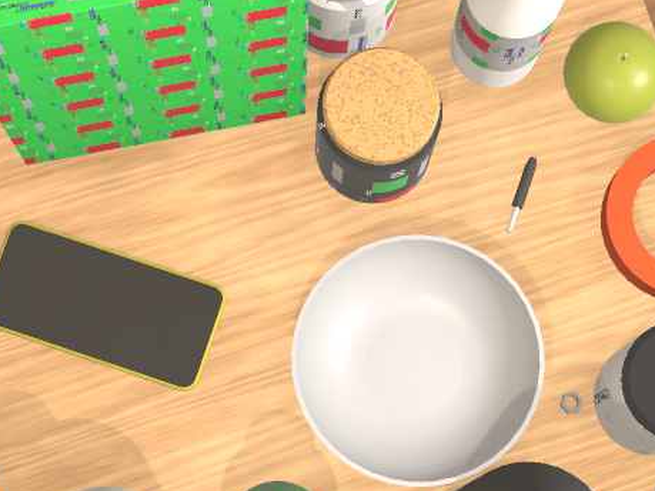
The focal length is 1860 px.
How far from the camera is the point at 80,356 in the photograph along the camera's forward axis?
121.3cm

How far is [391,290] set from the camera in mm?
1223

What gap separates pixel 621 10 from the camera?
50.01 inches

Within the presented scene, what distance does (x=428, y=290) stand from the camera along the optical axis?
122.4cm

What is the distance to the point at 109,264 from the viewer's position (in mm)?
1223

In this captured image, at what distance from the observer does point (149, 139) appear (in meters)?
1.236

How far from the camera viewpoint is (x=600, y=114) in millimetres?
1218

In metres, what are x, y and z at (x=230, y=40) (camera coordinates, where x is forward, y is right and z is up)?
(1.054, -0.055, 0.116)

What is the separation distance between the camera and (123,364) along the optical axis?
1.211m

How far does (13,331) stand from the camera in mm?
1214
